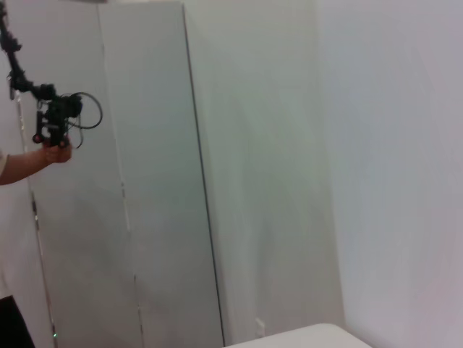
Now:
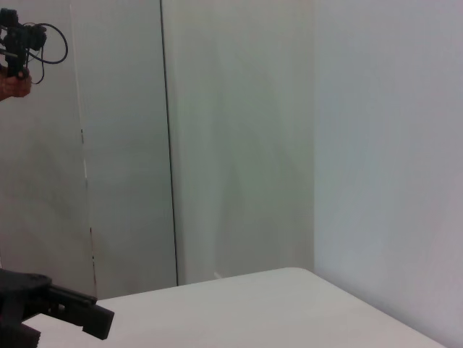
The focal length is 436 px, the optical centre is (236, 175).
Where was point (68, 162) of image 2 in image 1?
[111, 216]
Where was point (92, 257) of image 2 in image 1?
[138, 306]
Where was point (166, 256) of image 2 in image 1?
[209, 302]
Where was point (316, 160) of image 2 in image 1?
[336, 218]
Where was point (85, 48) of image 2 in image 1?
[121, 110]
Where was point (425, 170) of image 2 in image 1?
[435, 234]
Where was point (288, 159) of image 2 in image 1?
[312, 213]
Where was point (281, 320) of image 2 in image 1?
out of view
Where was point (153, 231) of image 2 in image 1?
[194, 278]
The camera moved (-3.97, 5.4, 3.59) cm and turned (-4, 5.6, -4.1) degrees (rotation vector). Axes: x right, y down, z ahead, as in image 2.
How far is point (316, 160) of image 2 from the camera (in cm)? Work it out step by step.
Match in image 1: (336, 218)
Lens distortion: small
Corrected for the turn = (336, 218) rotated by (4, -5.6, 4.1) degrees = (289, 192)
Shift in y = 192 − 160 = 32 px
Pixels from centre = 192 − 175 = 17 px
Depth = (focal length × move down − pixels from centre × move ahead) ÷ shift = (436 × 5.4 − 17 × 3.59) ÷ 32 = (2354.4 − 61.03) ÷ 32 = 2293.37 ÷ 32 = 71.7 cm
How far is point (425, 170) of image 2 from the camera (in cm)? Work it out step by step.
Match in image 1: (435, 234)
Lens distortion: small
Corrected for the turn = (435, 234) rotated by (4, -5.6, 4.1) degrees = (381, 214)
Shift in x = 381 − 425 = -44 px
Pixels from centre = 381 − 236 = 145 px
Depth = (focal length × move right − pixels from centre × move ahead) ÷ shift = (436 × (-3.97) − 145 × 3.59) ÷ (-44) = (-1730.92 − 520.55) ÷ (-44) = -2251.47 ÷ (-44) = 51.2 cm
